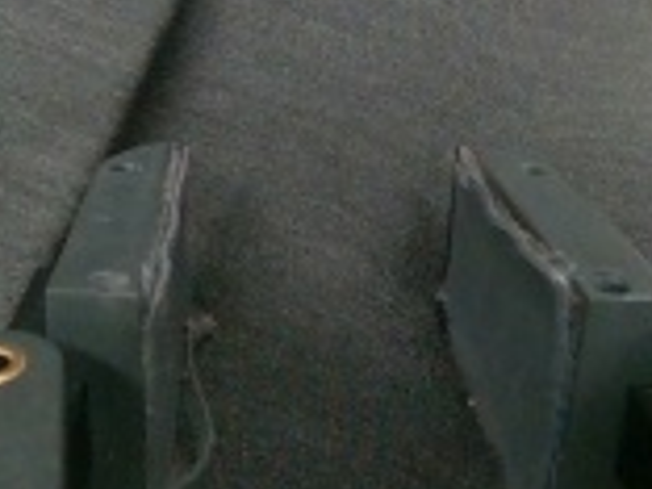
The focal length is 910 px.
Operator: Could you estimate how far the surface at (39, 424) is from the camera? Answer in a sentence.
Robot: Looking through the camera, the surface at (39, 424) is about 0.061 m away.
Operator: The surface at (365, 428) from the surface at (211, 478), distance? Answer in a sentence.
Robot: Taking depth into account, the surface at (365, 428) and the surface at (211, 478) are 0.016 m apart.
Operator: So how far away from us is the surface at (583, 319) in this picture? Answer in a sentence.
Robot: The camera sees the surface at (583, 319) at a depth of 0.071 m.
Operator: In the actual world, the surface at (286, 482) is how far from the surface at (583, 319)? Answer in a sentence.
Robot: The surface at (583, 319) lies at a distance from the surface at (286, 482) of about 0.037 m.
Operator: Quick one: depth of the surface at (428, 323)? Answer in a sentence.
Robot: Along the camera's viewing axis, the surface at (428, 323) is 0.100 m out.
